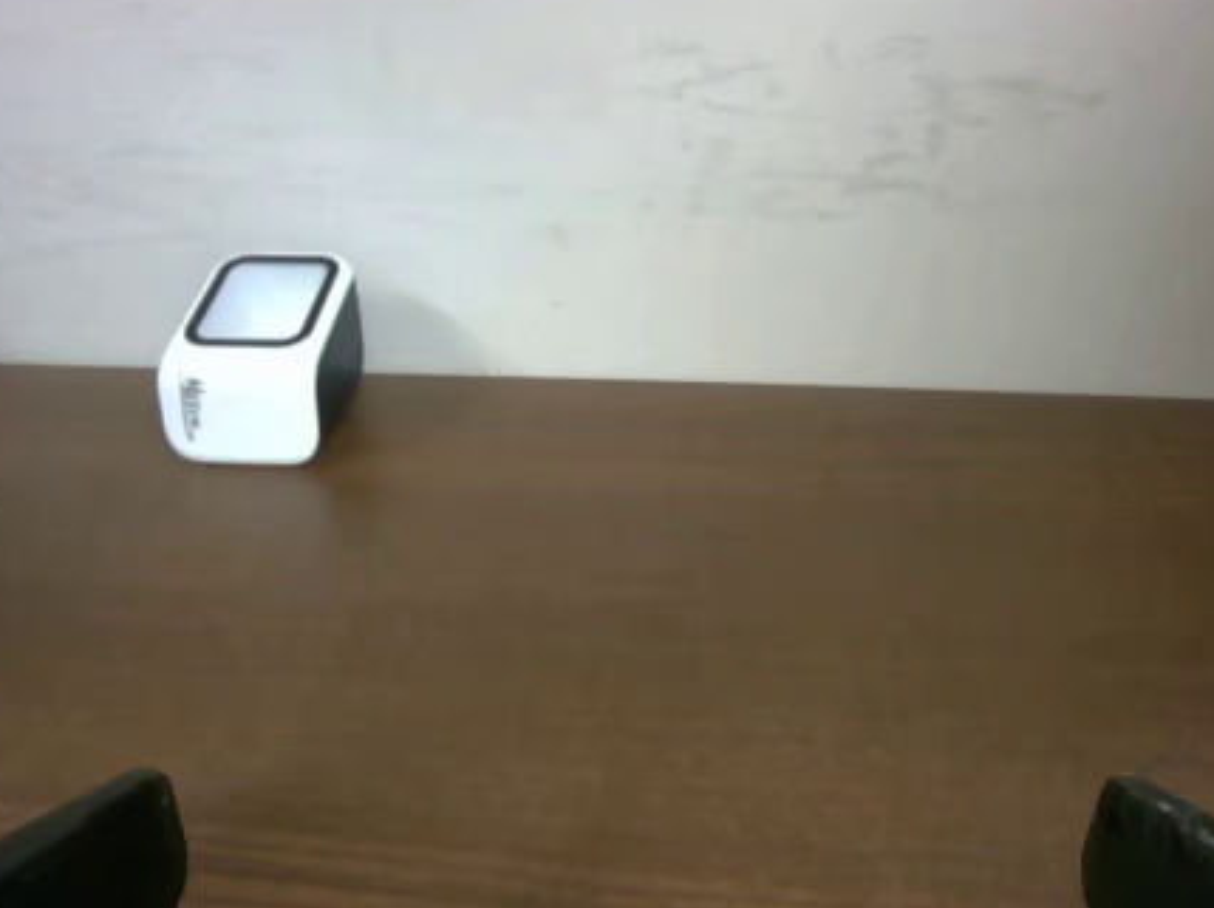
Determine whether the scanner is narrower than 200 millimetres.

yes

